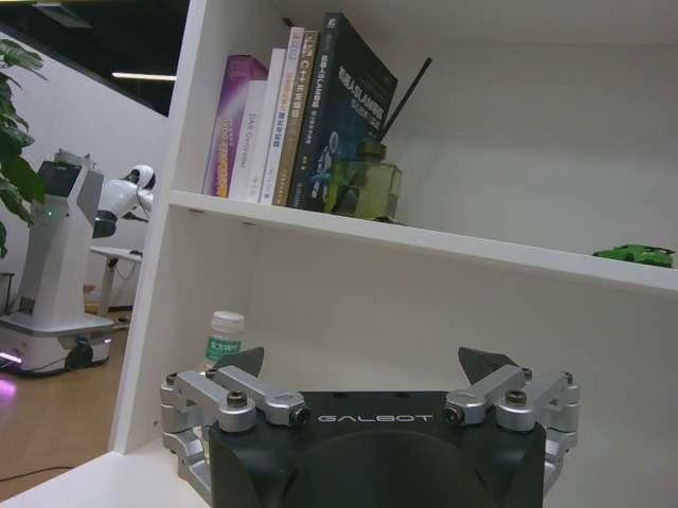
<question>Need depth of point (107,146) from the camera. Tell me briefly.</question>
<answer>Looks like 389 cm.</answer>
<question>Checking: how far is point (139,26) from my camera right now? Tell me briefly.</question>
<answer>Point (139,26) sits about 601 cm away.</answer>
<question>Is point (107,467) more distant from the camera than 80 cm? True or false?</question>
<answer>False.</answer>
<question>Between point (37,301) and point (307,289), which is nearer the lens? Tell me briefly.</question>
<answer>The nearer one is point (307,289).</answer>
<question>Which is more close to camera, point (253,153) or point (112,135)? Tell me briefly.</question>
<answer>Closer: point (253,153)</answer>
